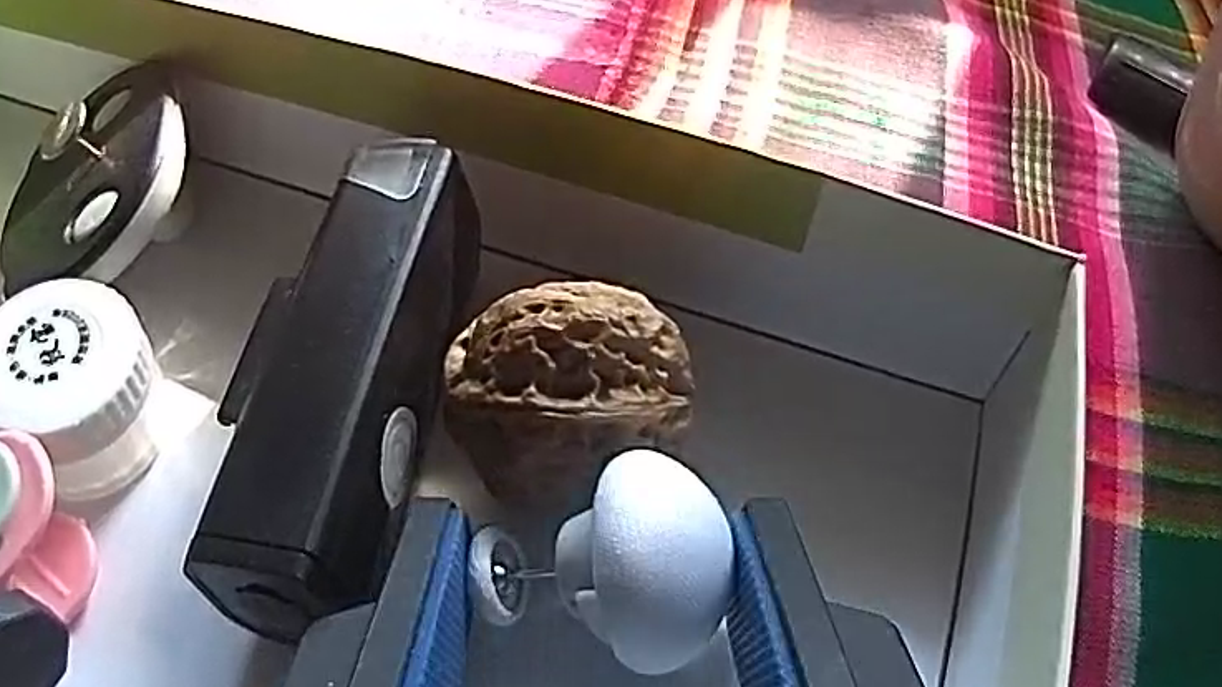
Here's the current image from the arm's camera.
- Sorting the image centre and the black rectangular case seen at (349, 390) by x ascending, which comes first, the object or the centre? Answer in JSON.
- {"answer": "the object"}
- To tow the black rectangular case seen at (349, 390) closer to the centre of the photo, which side of it should the rope be tied to, right or left? Answer in JSON.
- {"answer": "right"}
